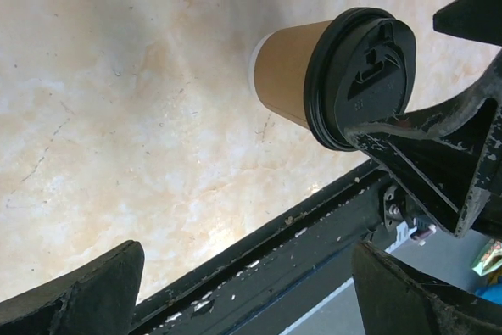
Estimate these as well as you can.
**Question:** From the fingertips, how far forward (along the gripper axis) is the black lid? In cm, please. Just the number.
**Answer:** 12

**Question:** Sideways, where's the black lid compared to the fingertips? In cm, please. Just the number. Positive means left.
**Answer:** -7

